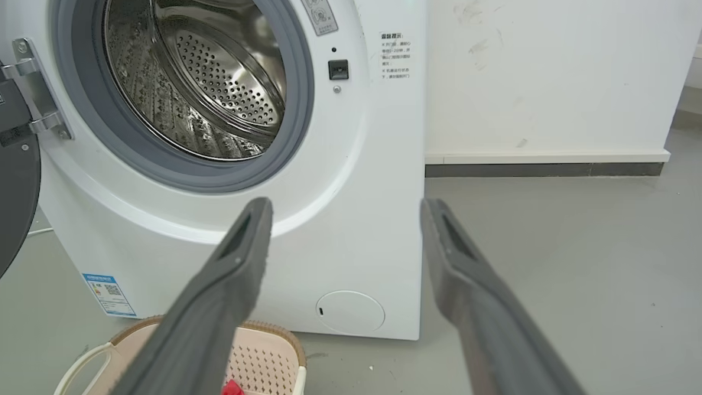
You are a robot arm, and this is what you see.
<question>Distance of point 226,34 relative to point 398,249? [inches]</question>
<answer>23.5 in.</answer>
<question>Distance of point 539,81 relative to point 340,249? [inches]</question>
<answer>29.0 in.</answer>
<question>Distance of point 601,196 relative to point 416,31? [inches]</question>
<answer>34.5 in.</answer>
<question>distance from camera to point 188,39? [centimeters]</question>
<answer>81.2 cm.</answer>
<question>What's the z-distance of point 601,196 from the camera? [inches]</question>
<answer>39.5 in.</answer>
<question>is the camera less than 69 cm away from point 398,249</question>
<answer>Yes.</answer>
